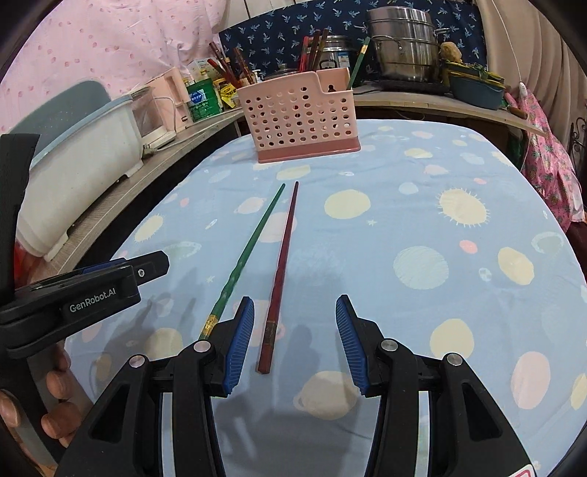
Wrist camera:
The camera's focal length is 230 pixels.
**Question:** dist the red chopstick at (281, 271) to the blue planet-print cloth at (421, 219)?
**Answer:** 0.147m.

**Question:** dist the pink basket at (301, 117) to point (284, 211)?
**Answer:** 0.174m.

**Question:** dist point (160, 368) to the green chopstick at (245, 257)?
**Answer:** 0.157m.

